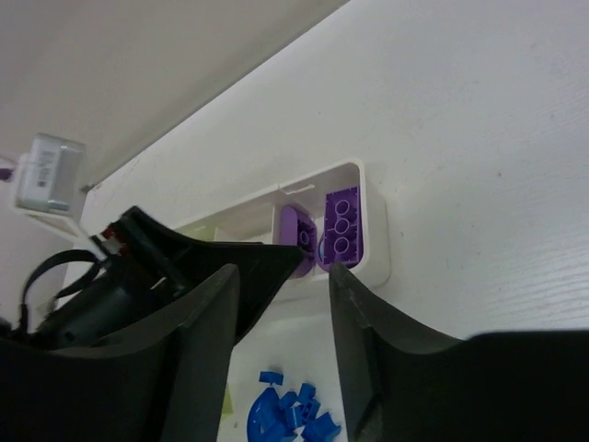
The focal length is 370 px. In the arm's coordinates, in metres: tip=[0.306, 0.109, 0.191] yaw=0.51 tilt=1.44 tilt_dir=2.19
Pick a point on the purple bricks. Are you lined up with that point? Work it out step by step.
Purple bricks: at (340, 226)
Where the gripper would land, going straight down: (436, 341)
Offset right in the image ~ -0.038 m
Offset up in the image ~ 0.085 m
Image right, in the arm's axes = (cos(yaw), sin(yaw)) = (cos(0.51), sin(0.51)) = (0.873, 0.488)
Image up, in the arm's axes = (-sin(yaw), cos(yaw)) = (-0.488, 0.873)
Move = offset right * image right + offset up * image up = -0.038 * (0.873, 0.488) + 0.085 * (-0.488, 0.873) = (-0.075, 0.056) m
Goal = tip + move = (0.306, 0.109) + (-0.075, 0.056) = (0.231, 0.165) m
Length of the move = sqrt((-0.075)**2 + 0.056**2) = 0.094 m
Lined up (within 0.02 m)? 0.094 >= 0.02, so no
